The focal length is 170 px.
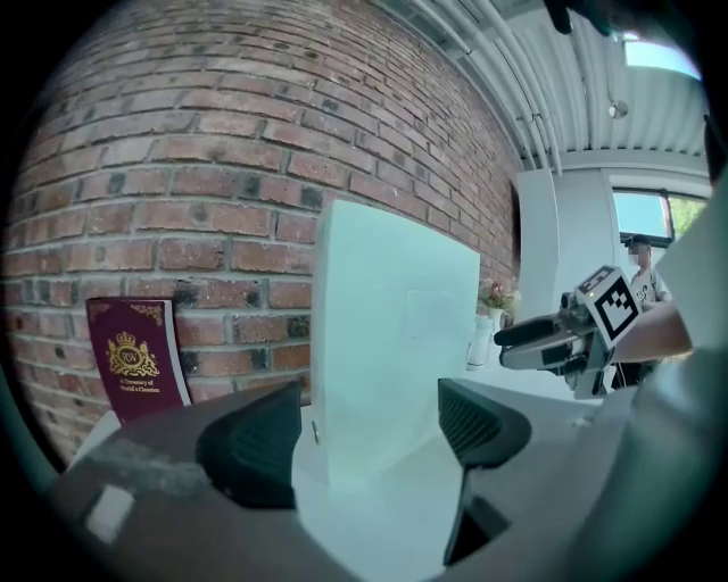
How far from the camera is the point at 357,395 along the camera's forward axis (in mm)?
143

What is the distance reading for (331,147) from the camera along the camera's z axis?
27.2cm

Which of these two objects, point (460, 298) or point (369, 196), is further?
point (369, 196)

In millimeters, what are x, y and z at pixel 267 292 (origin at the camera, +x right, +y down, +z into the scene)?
(-165, -3, 257)

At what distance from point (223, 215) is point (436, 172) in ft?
1.83

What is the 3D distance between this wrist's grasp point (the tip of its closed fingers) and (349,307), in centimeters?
5.3

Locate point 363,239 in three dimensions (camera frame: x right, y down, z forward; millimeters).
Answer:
(-4, -43, 128)

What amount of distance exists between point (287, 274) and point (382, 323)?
20.3cm

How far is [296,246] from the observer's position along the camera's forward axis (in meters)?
0.27

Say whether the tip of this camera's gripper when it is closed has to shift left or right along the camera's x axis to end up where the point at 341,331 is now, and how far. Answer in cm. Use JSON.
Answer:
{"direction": "left", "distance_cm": 2.9}

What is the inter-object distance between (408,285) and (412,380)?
0.11m

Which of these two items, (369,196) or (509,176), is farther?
(509,176)

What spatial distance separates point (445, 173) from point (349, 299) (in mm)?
596

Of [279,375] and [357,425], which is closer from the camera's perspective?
[357,425]

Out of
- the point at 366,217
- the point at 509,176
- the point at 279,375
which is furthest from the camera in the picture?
the point at 509,176

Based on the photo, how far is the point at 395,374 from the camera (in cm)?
16.3

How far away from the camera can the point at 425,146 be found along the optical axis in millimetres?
410

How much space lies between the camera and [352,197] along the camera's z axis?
31.5cm

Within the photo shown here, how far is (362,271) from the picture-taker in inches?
5.17

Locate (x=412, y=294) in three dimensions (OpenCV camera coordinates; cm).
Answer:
(4.2, 0.1, 16.2)

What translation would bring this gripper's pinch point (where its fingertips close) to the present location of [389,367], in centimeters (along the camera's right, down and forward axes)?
(1.2, 1.8, 4.9)

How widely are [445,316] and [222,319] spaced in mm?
325

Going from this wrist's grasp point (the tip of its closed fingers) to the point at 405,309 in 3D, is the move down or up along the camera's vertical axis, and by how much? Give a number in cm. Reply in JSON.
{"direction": "up", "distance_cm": 3.9}

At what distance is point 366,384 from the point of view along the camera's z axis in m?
0.15

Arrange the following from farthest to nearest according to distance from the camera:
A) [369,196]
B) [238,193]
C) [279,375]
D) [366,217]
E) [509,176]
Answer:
[509,176] → [369,196] → [279,375] → [238,193] → [366,217]

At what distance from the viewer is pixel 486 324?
0.46 metres

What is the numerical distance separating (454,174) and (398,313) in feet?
2.07
